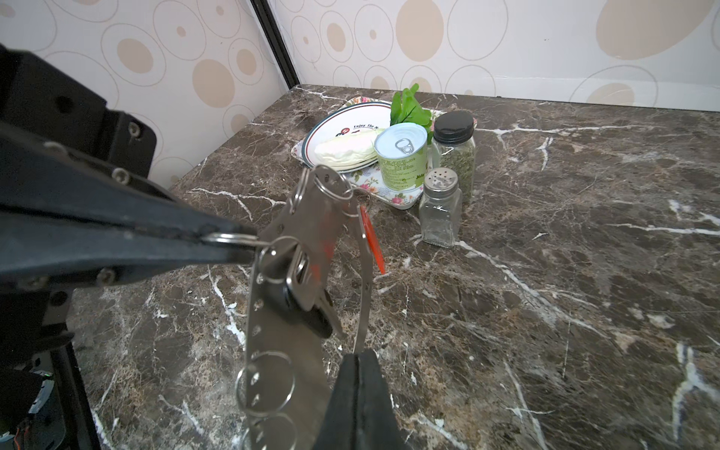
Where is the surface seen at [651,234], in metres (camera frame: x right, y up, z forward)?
(0.299, -0.011, 0.258)

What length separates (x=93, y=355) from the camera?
35.2 cm

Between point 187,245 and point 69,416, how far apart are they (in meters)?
0.435

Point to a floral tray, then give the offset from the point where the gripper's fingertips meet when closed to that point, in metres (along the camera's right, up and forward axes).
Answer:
[403, 198], offset (0.066, 0.084, 0.278)

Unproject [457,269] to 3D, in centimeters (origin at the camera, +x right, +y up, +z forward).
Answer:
(11.2, -5.0, 28.8)

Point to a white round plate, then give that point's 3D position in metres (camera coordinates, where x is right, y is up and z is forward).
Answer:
(338, 126), at (-0.044, 0.186, 0.523)

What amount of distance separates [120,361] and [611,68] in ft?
2.659

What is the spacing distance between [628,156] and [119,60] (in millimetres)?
885

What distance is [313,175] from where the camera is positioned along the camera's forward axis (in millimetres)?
113

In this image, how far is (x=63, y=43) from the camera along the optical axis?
454 mm

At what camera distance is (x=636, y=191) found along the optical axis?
0.945 feet

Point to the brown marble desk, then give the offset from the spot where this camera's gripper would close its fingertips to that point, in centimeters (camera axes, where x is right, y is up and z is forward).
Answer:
(546, 291), offset (18.7, -1.5, 15.7)

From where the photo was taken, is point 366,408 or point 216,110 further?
point 216,110

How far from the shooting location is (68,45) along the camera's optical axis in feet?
1.504

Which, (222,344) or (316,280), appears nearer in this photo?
(316,280)

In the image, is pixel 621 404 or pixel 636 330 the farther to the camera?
pixel 636 330

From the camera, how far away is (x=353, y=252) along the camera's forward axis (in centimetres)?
34.1

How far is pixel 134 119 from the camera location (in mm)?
118

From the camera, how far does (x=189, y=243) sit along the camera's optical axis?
0.239ft

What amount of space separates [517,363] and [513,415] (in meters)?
0.038
